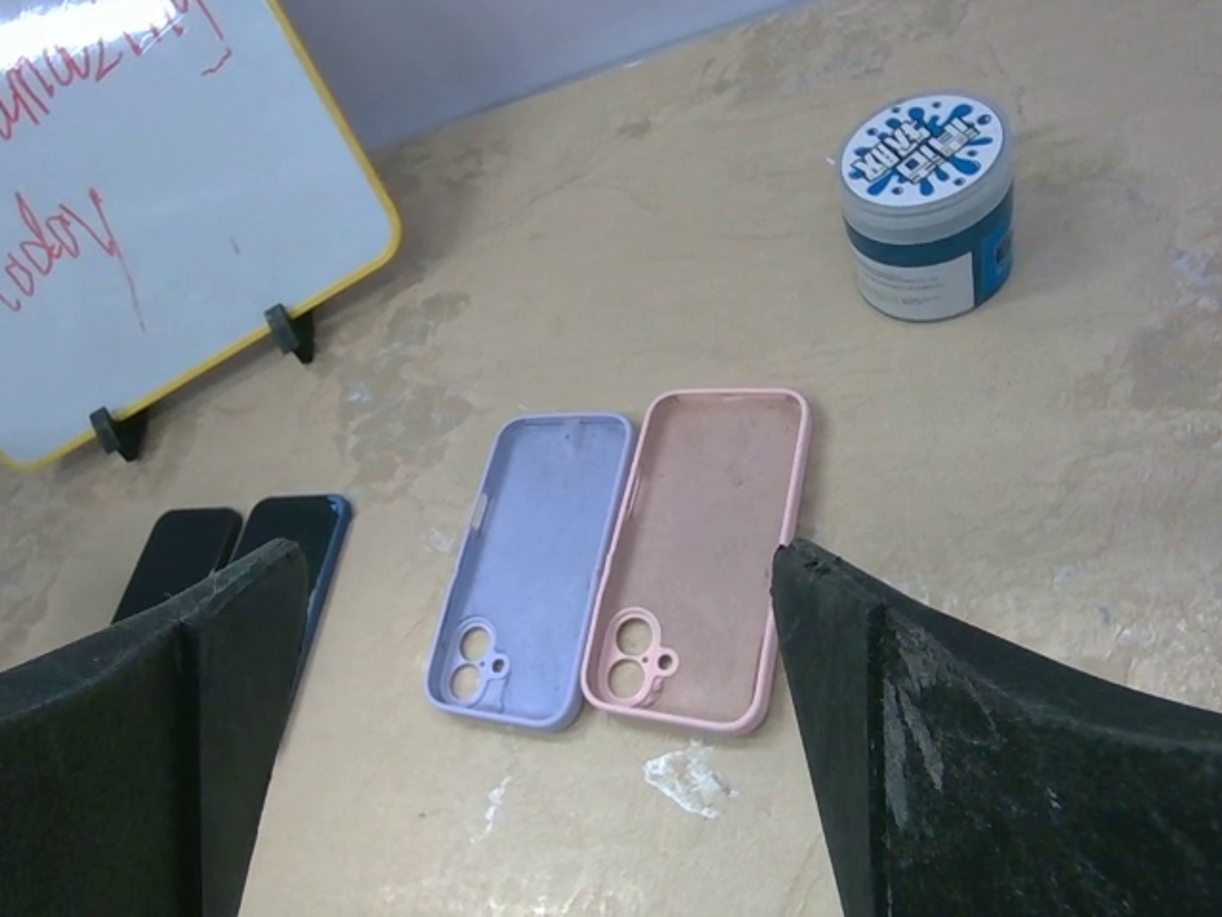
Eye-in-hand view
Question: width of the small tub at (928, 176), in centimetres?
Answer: 6.1 centimetres

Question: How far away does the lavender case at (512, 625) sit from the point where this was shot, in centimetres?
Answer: 37.4 centimetres

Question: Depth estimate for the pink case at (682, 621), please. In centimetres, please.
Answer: 34.3 centimetres

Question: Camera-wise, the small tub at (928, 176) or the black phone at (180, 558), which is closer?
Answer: the small tub

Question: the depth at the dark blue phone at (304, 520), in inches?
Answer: 18.2 inches

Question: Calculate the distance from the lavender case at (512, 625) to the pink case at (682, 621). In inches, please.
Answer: 3.1 inches

